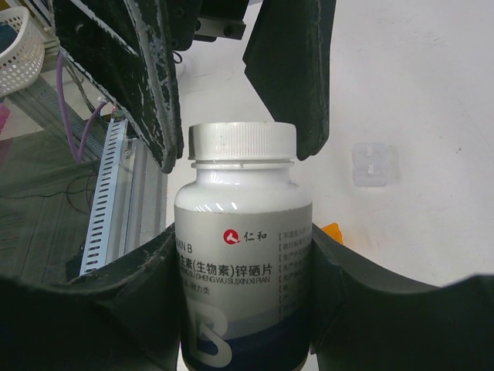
What's the ribbed cap's width? Answer: roughly 0.011 m
Tell me how far into the scene the white basket sits, measured from the camera. Answer: roughly 0.648 m
What is the length of the ribbed cap at its widest or tallest, whichever is longer? Answer: roughly 0.036 m
If I'm looking through this camera, how far away is the bottle at column 244, row 218? Answer: roughly 0.089 m
